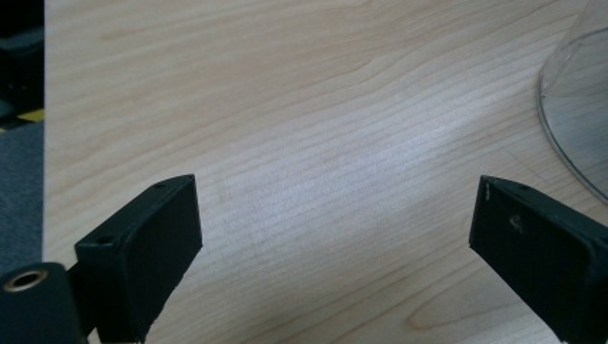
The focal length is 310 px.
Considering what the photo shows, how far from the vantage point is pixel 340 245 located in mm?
136

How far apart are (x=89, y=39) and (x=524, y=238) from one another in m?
0.260

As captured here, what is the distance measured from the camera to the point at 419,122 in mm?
161

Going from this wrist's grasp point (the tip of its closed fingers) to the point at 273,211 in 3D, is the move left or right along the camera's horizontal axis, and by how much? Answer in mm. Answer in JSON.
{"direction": "left", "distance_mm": 24}

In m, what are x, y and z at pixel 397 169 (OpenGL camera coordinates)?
(0.045, 0.001, -0.150)

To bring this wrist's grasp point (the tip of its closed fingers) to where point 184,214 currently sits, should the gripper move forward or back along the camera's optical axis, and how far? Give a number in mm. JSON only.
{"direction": "back", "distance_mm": 30}

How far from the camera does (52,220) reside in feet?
0.490

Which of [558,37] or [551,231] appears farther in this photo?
[558,37]

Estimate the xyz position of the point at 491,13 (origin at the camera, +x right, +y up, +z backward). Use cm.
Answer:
(11.8, 10.0, -19.4)

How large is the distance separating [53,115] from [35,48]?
3.879ft

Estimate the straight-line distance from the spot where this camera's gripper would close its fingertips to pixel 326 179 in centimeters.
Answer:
3.7

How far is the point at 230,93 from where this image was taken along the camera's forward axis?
0.178 metres

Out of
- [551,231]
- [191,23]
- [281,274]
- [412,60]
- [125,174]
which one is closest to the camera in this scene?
[551,231]

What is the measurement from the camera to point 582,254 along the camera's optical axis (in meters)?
0.061

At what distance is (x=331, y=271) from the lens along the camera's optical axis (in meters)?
0.131

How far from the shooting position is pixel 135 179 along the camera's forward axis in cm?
15.7

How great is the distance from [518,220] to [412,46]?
0.460 feet

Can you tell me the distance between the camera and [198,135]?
0.166 metres

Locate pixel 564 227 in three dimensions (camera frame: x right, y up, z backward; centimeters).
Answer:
(5.5, -1.2, -6.5)

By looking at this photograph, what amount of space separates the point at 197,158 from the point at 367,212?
9.0 centimetres

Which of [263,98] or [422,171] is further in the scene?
[263,98]

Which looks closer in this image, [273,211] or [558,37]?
[273,211]

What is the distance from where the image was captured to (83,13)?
0.720 feet

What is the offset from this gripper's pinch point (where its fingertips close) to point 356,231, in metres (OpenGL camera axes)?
(0.014, -0.019, -0.025)

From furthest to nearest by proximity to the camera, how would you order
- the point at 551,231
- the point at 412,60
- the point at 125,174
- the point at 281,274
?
the point at 412,60, the point at 125,174, the point at 281,274, the point at 551,231

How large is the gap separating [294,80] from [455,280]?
5.08 inches

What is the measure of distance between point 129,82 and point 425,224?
0.603 ft
